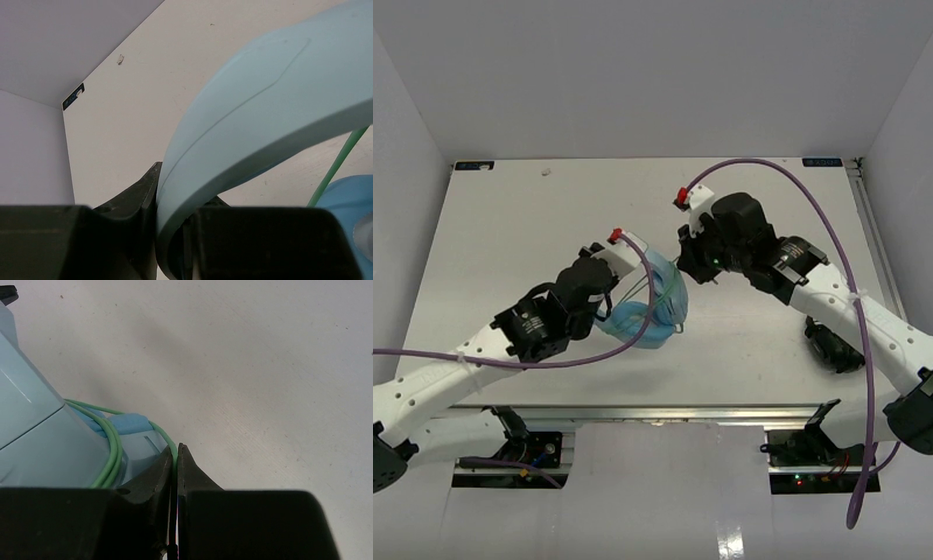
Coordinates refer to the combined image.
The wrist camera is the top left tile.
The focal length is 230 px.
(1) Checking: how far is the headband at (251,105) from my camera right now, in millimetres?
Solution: Around 66 millimetres.
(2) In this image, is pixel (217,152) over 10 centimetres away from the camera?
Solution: No.
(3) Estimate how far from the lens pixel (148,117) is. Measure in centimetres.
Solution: It's 50.4 centimetres away.
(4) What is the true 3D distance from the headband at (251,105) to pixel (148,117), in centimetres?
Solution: Somewhere around 45.0 centimetres.
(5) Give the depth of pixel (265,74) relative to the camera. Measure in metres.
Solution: I'd estimate 0.068 metres.
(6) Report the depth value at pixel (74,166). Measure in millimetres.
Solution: 617 millimetres.
